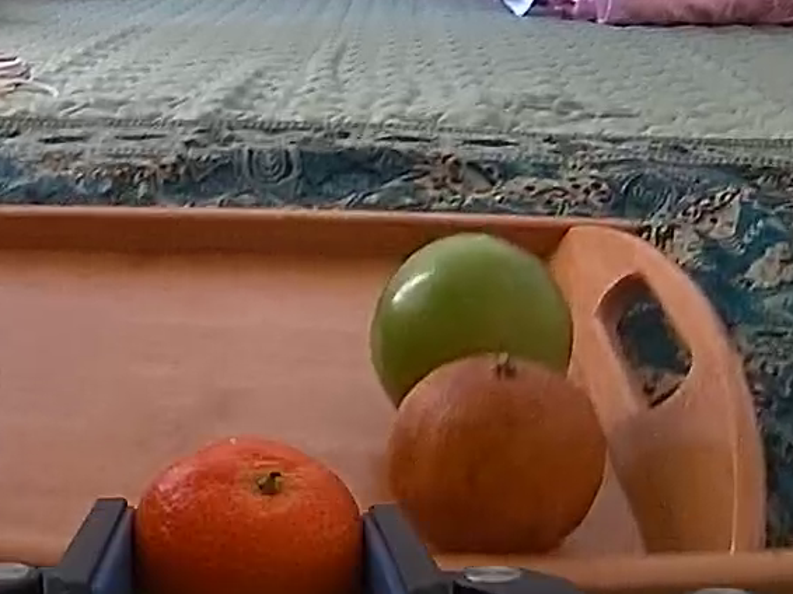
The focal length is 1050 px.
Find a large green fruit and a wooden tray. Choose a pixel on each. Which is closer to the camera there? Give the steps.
Large green fruit: pixel (460, 297), depth: about 27.9 cm
Wooden tray: pixel (55, 355), depth: about 36.0 cm
Compare the depths: 27.9 < 36.0
Answer: large green fruit
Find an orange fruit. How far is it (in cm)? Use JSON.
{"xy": [250, 538], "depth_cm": 13.1}
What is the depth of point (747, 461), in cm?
23.5
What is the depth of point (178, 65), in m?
1.01
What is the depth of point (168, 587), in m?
0.13
